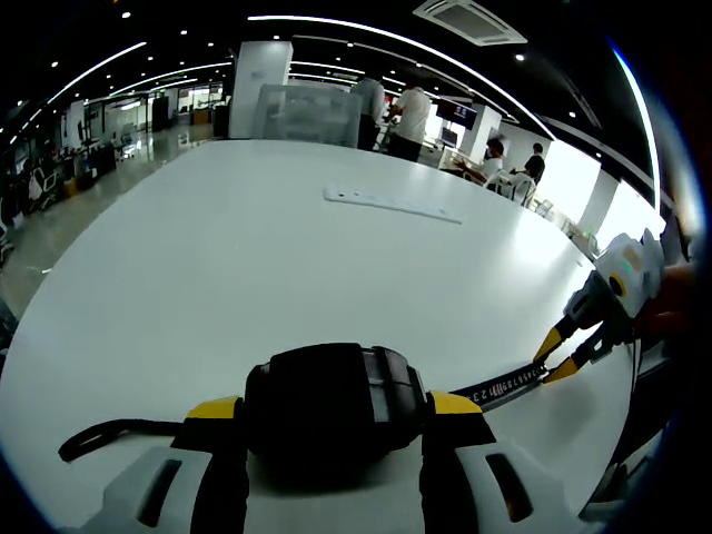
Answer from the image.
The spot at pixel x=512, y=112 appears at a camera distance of 373 cm.
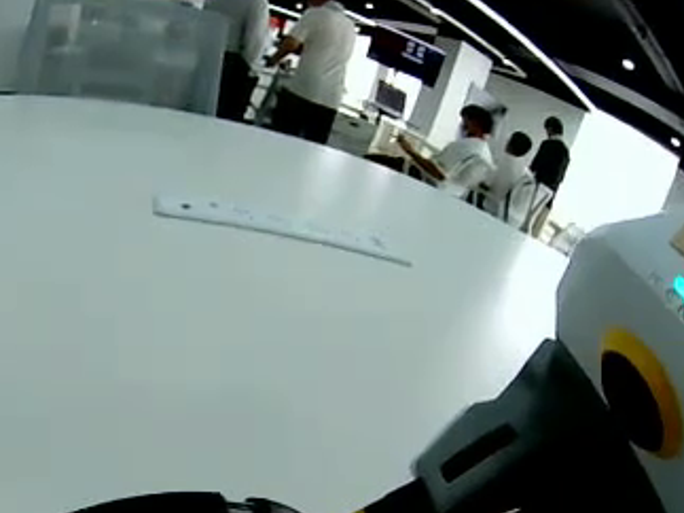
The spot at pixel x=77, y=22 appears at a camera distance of 82 cm.
